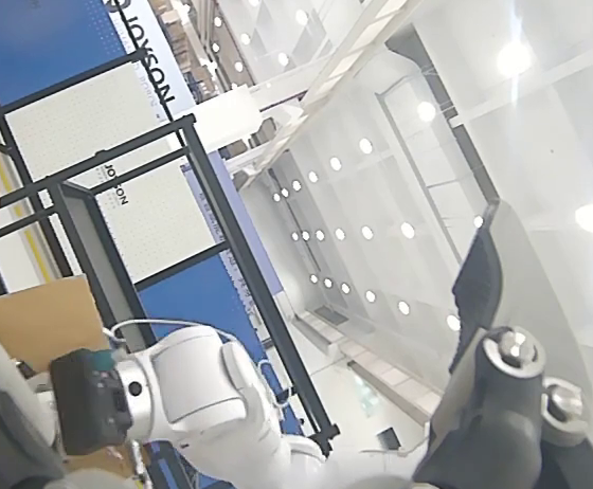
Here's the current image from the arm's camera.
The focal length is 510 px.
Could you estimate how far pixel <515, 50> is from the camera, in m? 4.76
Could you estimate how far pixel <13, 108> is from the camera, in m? 3.01
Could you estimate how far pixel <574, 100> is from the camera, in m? 4.53
